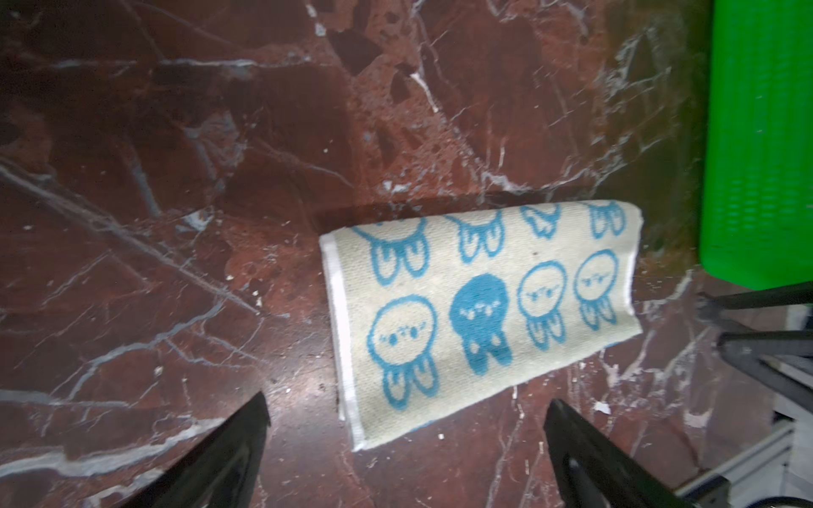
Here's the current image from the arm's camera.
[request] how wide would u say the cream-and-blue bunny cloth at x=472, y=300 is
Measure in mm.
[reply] 119
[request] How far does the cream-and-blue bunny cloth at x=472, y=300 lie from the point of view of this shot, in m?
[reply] 0.198
